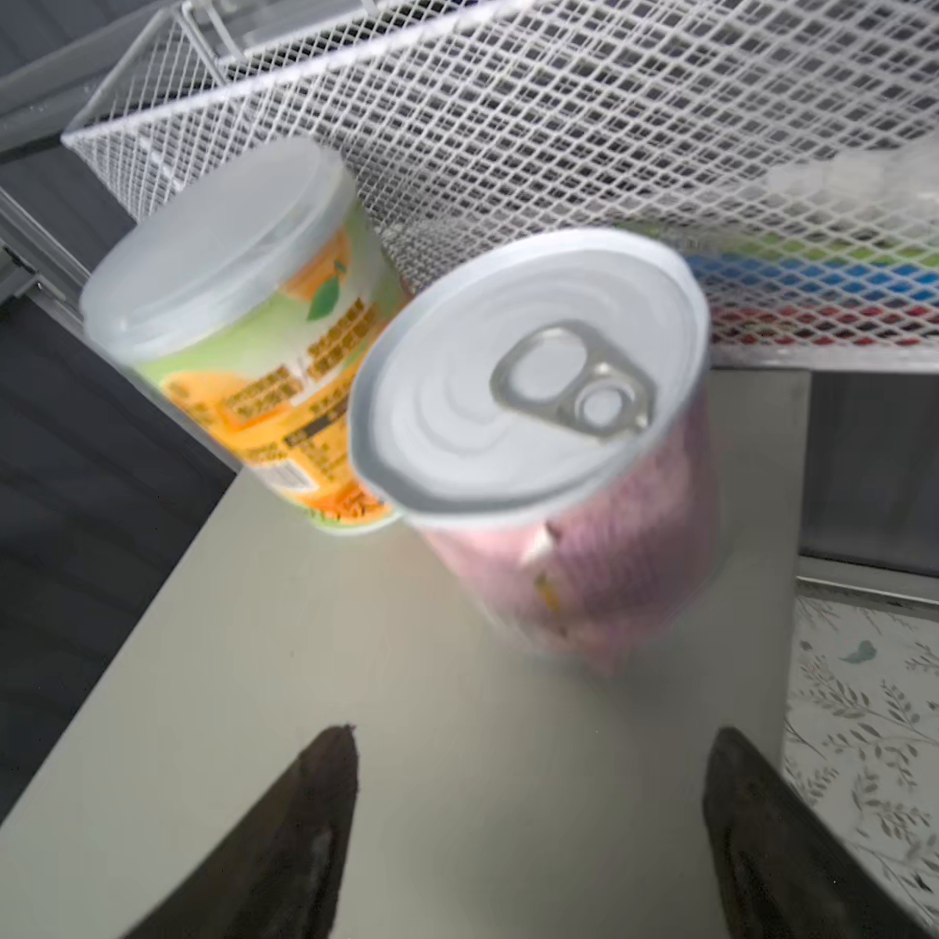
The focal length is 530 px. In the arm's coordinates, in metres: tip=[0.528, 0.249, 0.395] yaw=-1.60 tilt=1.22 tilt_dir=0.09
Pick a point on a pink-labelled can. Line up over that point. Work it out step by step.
Pink-labelled can: at (530, 435)
Going straight down, the gripper lands at: (567, 793)
Error right in the image: about 0.013 m (measured in the arm's xy plane; from this camera angle, the point appears left of the landing spot)
Error up in the image: about 0.038 m
Image right, in the arm's axes = (cos(yaw), sin(yaw)) = (cos(-1.60), sin(-1.60)) = (-0.029, -1.000)
Image up, in the arm's axes = (-sin(yaw), cos(yaw)) = (1.000, -0.029)
Move = error right * image right + error up * image up = 0.013 * (-0.029, -1.000) + 0.038 * (1.000, -0.029) = (0.038, -0.014) m
Target = tip + move = (0.528, 0.249) + (0.038, -0.014) = (0.566, 0.235) m
Distance to move = sqrt(0.038^2 + (-0.014)^2) = 0.040 m
Already lined up (within 0.02 m)? 0.040 >= 0.02, so no
